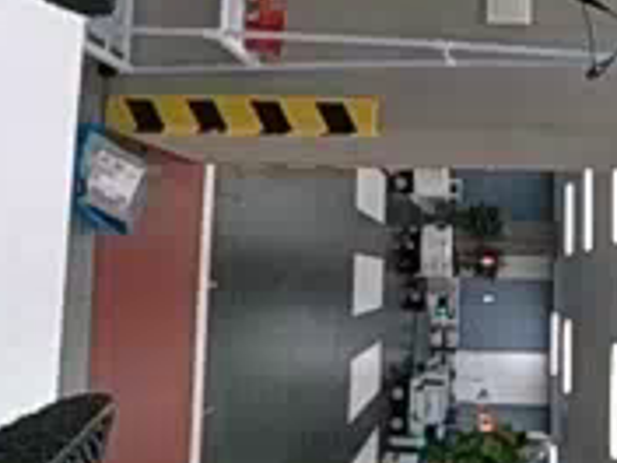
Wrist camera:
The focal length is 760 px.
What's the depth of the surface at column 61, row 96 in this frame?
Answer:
Close to 55.4 centimetres.
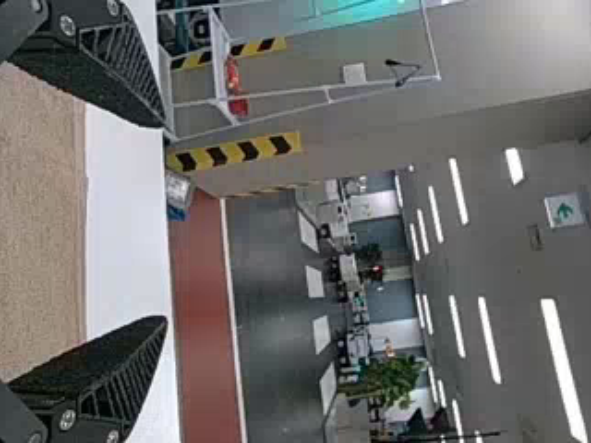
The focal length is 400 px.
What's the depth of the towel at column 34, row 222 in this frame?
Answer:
Close to 34.5 centimetres.
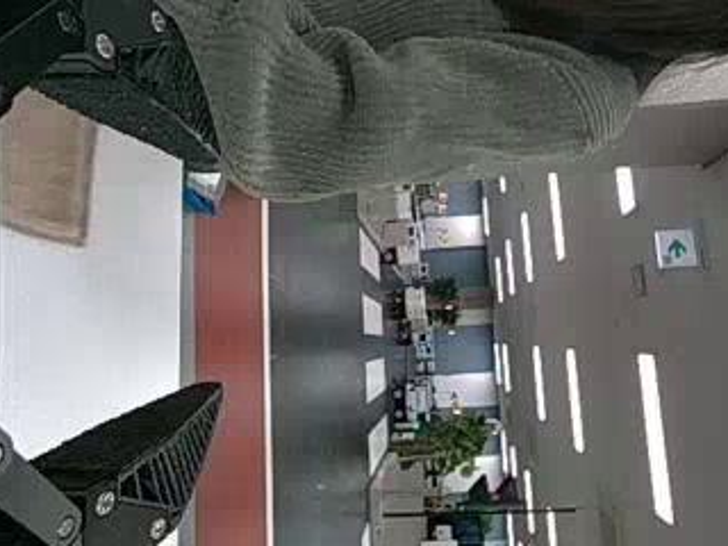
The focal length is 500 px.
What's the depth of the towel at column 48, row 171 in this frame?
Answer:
Close to 38.7 centimetres.
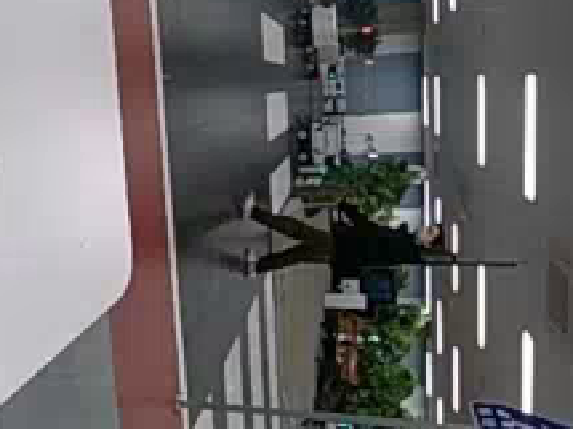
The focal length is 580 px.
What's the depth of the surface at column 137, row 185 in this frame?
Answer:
Close to 287.6 centimetres.
